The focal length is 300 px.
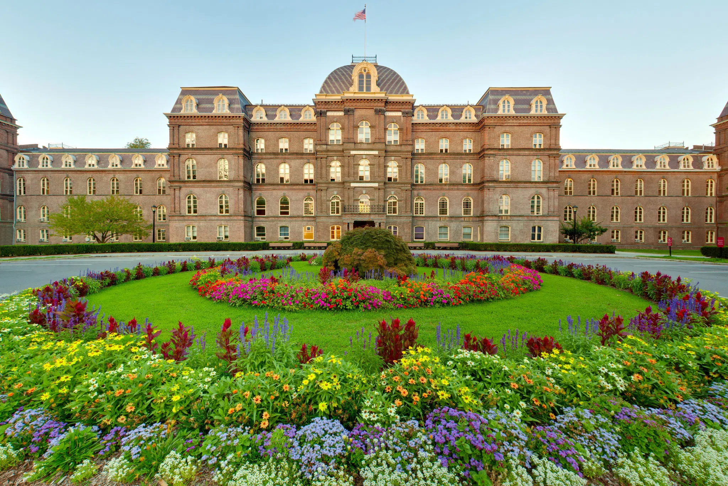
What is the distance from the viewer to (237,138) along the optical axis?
33375mm

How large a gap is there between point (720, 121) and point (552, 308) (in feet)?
175

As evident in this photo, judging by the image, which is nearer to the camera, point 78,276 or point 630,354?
point 630,354

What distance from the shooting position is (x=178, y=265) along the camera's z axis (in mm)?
14367

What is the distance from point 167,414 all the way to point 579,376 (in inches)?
171

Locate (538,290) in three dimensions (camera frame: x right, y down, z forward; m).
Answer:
(5.92, 1.60, 10.11)

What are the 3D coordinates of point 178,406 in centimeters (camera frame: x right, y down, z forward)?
(-174, 154, 280)

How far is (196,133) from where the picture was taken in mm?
33469

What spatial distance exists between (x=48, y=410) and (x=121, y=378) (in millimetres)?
642

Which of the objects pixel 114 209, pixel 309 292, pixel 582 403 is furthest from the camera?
pixel 114 209

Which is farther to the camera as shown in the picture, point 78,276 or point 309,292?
point 78,276

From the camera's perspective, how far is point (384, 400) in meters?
3.04

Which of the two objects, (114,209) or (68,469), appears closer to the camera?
(68,469)

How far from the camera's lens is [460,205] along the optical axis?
118 ft

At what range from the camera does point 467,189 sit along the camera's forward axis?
36.0m

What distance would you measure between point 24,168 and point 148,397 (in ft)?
185

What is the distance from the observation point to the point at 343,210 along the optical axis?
32875 mm

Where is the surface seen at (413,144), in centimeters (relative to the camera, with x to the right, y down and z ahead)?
(589, -1173, 3562)

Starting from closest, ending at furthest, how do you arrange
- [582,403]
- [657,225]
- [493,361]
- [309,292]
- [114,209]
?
[582,403]
[493,361]
[309,292]
[114,209]
[657,225]

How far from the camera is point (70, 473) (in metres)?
2.47

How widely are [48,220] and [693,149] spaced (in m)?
89.5

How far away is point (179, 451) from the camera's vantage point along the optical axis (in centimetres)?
259

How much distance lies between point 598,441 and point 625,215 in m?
49.2
